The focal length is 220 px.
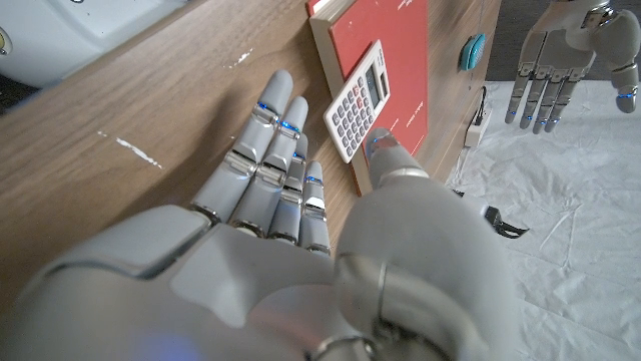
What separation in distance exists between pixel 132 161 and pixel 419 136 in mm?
346

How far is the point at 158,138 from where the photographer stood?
128 millimetres

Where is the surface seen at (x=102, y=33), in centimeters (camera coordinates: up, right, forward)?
(29.7, -45.1, 46.9)

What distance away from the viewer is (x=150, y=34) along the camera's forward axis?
0.113 metres

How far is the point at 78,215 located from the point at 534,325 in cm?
81.0

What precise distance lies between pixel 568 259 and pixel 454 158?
38.0cm

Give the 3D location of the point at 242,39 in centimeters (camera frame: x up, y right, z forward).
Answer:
(8.9, -4.8, 14.7)

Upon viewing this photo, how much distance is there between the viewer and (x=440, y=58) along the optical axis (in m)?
0.420

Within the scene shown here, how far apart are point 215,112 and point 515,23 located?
1.159 meters

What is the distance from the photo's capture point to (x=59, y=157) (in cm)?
10.2

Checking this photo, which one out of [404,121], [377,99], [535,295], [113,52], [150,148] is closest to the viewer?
[113,52]

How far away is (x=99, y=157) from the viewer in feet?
0.368

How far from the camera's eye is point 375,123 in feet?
0.761

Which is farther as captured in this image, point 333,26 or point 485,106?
point 485,106

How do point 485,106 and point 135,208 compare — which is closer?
point 135,208

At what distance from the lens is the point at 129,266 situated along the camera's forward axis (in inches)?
2.15

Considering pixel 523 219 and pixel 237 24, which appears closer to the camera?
pixel 237 24

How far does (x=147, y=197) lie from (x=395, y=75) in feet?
0.792

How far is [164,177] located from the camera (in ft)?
0.446

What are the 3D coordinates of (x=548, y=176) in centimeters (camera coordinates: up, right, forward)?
(2.6, 73.1, 70.0)

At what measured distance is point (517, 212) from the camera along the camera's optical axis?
676mm

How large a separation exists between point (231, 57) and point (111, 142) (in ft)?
0.267

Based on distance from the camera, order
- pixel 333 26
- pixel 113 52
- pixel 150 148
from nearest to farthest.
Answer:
pixel 113 52, pixel 150 148, pixel 333 26
